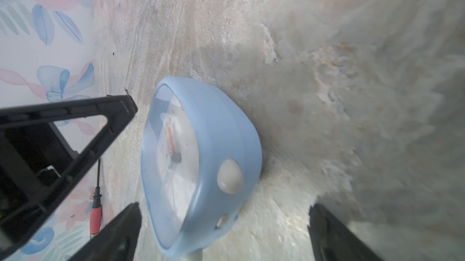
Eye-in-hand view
Work out how far the cream button is from the camera's viewpoint. I need it in centimeters. Leave out the unit.
8.8
Looking at the cream button, how wide is it in centimeters? Leave out the unit.
1.2
what depth is the clock at
I need it in centimeters. Leave out the unit.
8.7
